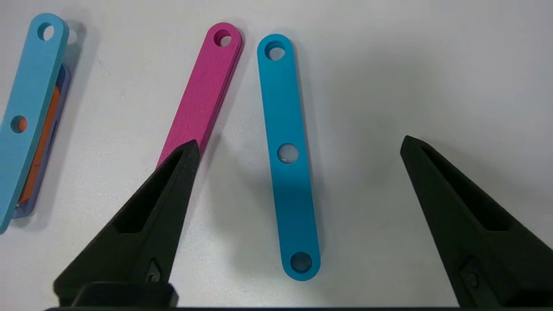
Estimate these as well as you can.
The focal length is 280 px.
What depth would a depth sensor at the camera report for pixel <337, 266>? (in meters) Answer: 0.132
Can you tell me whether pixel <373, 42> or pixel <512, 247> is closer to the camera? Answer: pixel <512, 247>
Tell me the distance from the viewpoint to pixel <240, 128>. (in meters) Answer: 0.143
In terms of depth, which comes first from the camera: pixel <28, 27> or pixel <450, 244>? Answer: pixel <450, 244>
